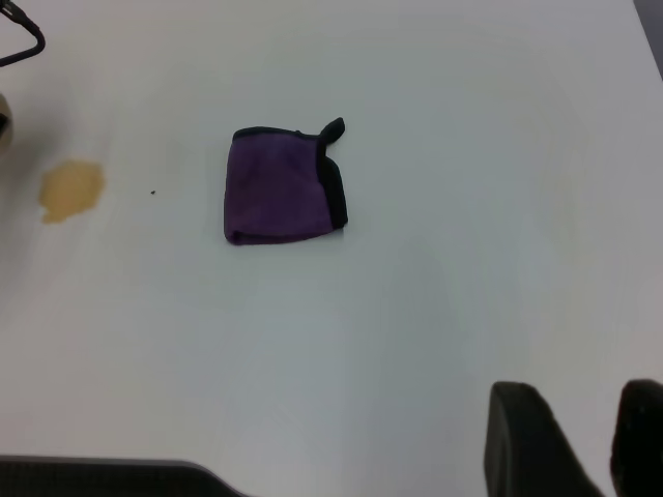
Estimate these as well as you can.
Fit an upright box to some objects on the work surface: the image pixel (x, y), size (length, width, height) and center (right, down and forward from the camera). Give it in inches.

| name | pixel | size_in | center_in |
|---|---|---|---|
| purple cloth | [282, 185] | [5.6, 4.3, 0.7] | [-1.7, -2.6, 23.3] |

